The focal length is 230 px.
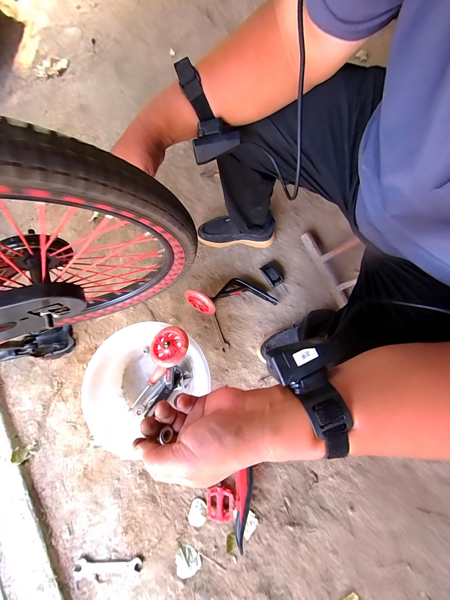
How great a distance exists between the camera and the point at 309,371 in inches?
8.89

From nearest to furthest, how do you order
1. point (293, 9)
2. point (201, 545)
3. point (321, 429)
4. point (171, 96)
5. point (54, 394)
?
point (321, 429) < point (293, 9) < point (171, 96) < point (201, 545) < point (54, 394)

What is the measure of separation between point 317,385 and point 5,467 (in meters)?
0.925

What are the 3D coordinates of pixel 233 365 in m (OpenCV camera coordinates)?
(0.027, 0.211, 0.731)

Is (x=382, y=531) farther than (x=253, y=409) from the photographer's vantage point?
Yes

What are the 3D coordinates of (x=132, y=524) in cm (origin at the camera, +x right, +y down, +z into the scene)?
(-26.0, 62.9, 63.5)

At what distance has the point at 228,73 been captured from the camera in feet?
0.916

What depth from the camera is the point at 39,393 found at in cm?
72.5

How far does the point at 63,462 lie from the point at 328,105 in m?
1.055

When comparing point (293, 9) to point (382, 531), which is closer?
point (293, 9)

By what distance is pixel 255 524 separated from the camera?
623 mm

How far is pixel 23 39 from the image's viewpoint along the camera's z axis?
3.760ft

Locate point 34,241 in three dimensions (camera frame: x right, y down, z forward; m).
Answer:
(-0.278, -0.085, 0.331)

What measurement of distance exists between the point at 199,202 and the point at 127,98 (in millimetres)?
624

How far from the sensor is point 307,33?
0.752ft

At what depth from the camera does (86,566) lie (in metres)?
0.607

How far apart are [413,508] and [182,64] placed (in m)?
1.145

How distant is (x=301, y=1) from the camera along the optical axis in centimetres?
21.3

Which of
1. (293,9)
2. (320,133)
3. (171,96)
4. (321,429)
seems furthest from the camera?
(320,133)

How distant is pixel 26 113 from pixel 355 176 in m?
1.410

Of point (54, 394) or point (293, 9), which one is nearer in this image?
point (293, 9)

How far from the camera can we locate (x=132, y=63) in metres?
1.001

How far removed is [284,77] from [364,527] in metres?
1.035
